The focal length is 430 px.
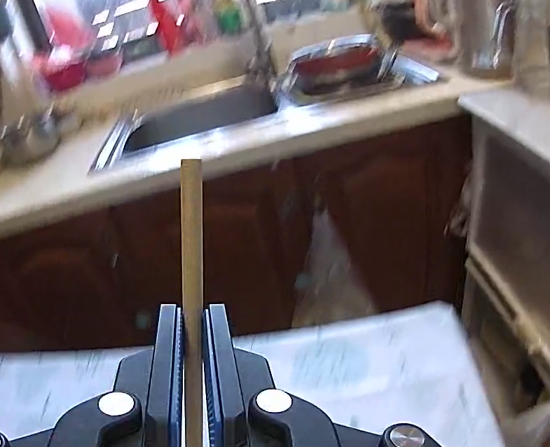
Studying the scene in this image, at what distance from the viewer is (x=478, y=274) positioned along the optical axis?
34.00 inches

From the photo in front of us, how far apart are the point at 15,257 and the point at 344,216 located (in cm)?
68.6

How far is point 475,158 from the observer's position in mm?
819

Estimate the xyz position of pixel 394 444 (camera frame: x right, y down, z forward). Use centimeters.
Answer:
(2.4, 4.1, 7.3)

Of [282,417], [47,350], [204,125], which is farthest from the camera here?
[204,125]

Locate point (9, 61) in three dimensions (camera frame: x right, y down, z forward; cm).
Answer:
(-76.9, -49.3, 106.4)

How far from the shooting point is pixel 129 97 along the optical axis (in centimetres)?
124.1

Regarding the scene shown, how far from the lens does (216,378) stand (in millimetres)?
94

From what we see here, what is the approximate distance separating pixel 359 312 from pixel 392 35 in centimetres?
73.9

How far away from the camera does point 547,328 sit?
638 millimetres

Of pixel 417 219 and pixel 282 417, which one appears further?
pixel 417 219

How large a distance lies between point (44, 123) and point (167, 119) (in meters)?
0.370

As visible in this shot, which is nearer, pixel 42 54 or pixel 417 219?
pixel 417 219

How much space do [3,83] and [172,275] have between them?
2.578 ft

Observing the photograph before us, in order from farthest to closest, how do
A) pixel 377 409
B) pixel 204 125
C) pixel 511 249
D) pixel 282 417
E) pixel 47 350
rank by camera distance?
1. pixel 204 125
2. pixel 47 350
3. pixel 511 249
4. pixel 377 409
5. pixel 282 417

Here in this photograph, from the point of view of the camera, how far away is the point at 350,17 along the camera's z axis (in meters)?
1.210

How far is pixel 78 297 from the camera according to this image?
86.6cm

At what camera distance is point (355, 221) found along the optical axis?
2.881 feet

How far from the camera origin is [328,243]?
88.2 centimetres

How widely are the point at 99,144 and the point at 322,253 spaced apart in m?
0.668

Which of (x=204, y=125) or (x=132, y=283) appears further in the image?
(x=204, y=125)

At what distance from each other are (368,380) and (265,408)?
0.447 meters

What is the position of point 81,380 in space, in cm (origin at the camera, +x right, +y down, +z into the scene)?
(-26.7, 22.8, 55.2)
